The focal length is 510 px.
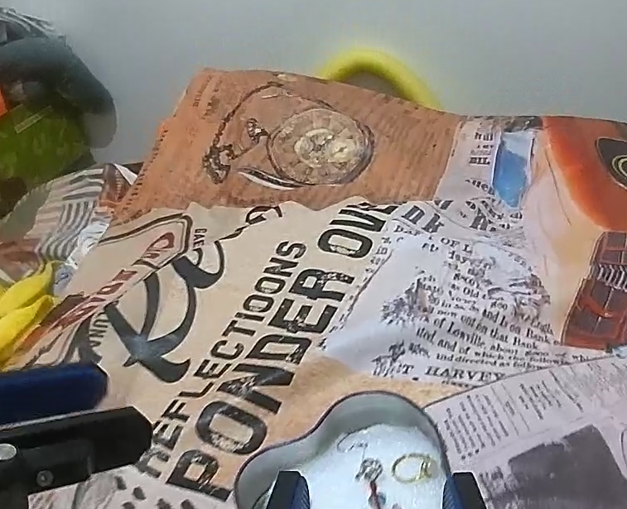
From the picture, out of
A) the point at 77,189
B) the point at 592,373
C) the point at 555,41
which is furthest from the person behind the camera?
the point at 555,41

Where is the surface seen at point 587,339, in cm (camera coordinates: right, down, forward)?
(19.0, 5.3, 31.7)

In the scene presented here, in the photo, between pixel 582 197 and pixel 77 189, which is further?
pixel 77 189

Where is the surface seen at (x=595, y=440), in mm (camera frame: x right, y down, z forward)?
(146, 92, 222)

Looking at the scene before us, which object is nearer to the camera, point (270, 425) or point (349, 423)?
point (349, 423)

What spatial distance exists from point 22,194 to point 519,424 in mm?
1311

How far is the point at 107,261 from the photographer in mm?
579

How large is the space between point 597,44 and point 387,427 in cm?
130.4

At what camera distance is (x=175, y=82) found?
5.132 feet

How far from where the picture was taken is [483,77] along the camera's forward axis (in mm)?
1295

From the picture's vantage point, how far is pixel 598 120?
0.658 m

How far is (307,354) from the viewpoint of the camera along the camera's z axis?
1.002 ft

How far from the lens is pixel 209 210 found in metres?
0.567

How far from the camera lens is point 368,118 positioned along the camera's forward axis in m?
0.693

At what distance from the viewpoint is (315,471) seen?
0.744 feet

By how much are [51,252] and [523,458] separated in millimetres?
952

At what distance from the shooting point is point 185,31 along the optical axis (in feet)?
4.777

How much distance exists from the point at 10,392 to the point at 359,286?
10.10 inches

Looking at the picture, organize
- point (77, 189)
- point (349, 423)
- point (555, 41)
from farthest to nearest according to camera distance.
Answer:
1. point (555, 41)
2. point (77, 189)
3. point (349, 423)

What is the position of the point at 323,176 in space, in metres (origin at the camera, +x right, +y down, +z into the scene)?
(0.011, -0.092, 0.601)

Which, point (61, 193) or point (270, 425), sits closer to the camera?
point (270, 425)

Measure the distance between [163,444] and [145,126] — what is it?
160.3 cm

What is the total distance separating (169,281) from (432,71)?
1.165 metres
